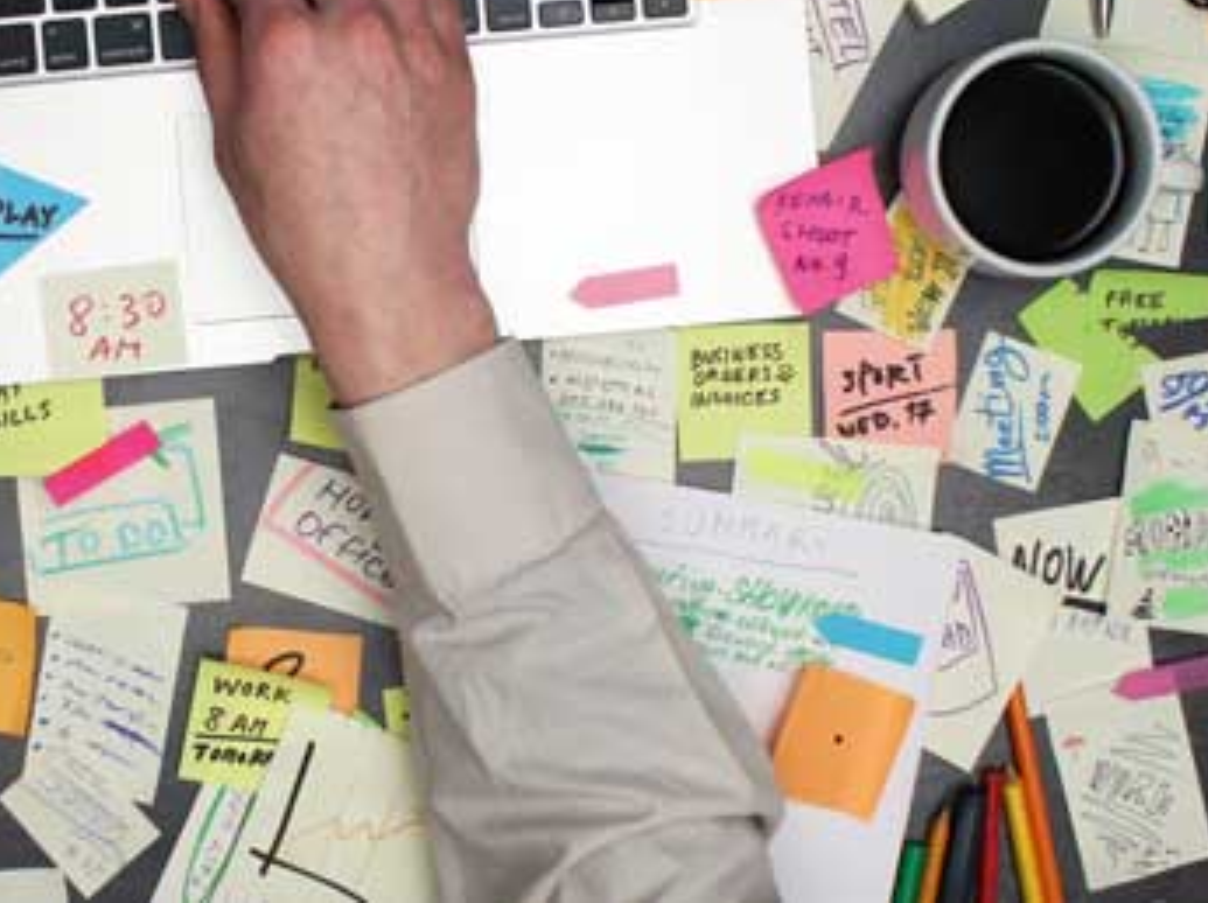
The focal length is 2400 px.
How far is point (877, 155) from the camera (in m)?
0.877
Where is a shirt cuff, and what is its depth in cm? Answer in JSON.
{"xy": [470, 474], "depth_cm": 79.5}
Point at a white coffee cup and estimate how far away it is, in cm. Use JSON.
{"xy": [1132, 159], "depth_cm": 82.5}
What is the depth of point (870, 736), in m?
0.872
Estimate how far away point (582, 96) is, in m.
0.845
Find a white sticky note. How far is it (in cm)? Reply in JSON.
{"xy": [134, 523], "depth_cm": 87.6}
